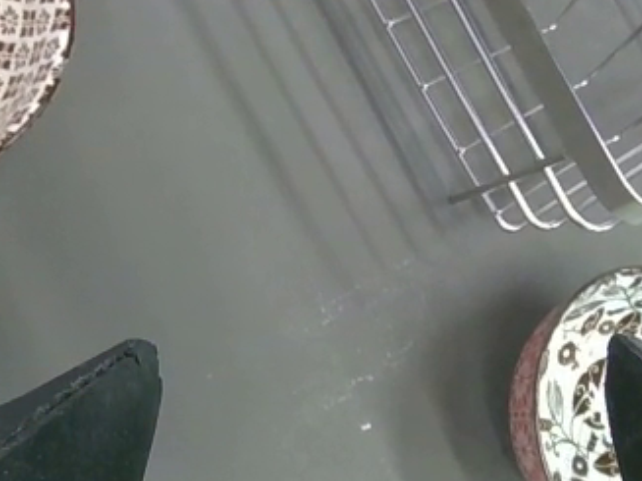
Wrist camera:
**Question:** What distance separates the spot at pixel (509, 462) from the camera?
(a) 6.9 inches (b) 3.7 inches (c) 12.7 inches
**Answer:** (c)

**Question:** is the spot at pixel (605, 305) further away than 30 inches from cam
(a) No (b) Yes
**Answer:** (a)

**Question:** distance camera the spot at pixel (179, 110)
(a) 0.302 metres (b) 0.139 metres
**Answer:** (a)

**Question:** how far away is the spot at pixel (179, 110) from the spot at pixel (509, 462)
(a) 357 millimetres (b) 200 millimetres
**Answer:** (b)

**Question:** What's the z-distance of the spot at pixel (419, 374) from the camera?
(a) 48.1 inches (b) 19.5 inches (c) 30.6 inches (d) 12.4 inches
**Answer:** (d)

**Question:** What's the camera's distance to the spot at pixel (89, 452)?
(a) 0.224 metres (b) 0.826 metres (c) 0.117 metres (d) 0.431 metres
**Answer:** (c)

